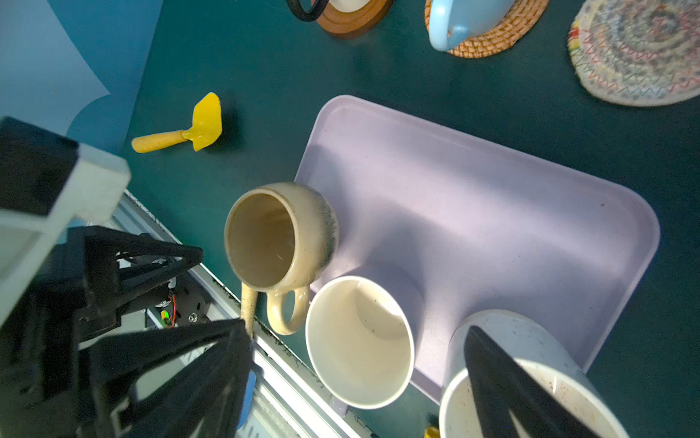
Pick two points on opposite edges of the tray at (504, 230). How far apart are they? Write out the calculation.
Real span ≈ 23.0 cm
Edges: (418, 387), (498, 145)
Apparent span = √((498 - 418)² + (387 - 145)²) = 255 px
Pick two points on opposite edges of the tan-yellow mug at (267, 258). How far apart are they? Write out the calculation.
Real span ≈ 9.6 cm
Edges: (228, 258), (331, 258)
Apparent span = 331 - 228 = 103 px
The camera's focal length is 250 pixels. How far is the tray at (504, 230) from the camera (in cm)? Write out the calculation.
Depth = focal length · real span / apparent span = 250 · 23.0 / 255 = 22.5 cm
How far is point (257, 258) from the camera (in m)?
0.245
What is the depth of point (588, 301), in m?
0.193
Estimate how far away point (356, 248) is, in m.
0.275
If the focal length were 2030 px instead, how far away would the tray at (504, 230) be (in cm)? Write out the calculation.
Depth = focal length · real span / apparent span = 2030 · 23.0 / 255 = 183.1 cm
